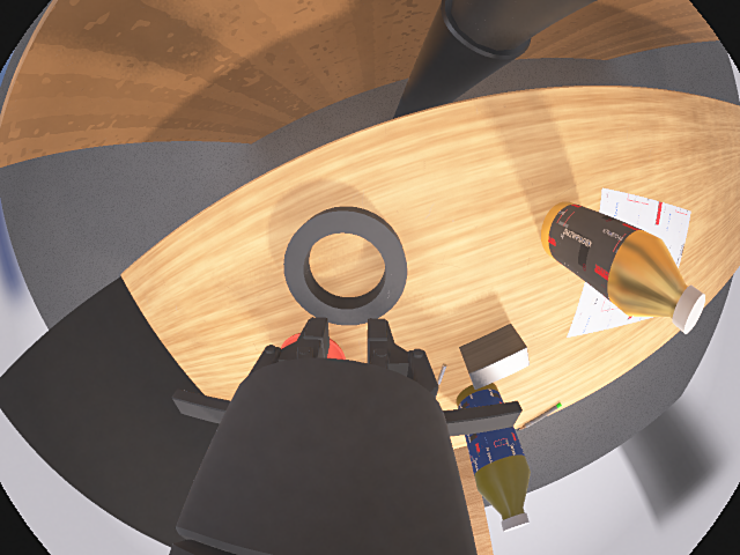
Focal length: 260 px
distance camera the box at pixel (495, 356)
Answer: 25.8 centimetres
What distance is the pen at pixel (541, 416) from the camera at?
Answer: 36.9 centimetres
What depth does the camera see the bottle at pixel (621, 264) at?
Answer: 12.7 centimetres
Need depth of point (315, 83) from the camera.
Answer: 54.8 centimetres
